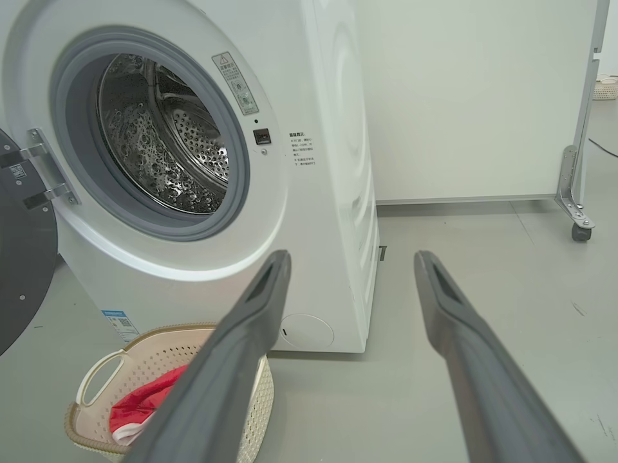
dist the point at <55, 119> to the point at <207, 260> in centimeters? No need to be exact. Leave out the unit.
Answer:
31
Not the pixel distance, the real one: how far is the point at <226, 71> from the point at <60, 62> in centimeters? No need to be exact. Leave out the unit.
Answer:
26
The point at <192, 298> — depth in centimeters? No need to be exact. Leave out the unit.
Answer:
62
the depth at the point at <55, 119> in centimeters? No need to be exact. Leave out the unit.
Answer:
53
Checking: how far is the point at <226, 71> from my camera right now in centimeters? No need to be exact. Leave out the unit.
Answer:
42
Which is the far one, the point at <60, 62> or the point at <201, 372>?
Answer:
point at <60, 62>
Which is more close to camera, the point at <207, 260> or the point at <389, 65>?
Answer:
point at <207, 260>
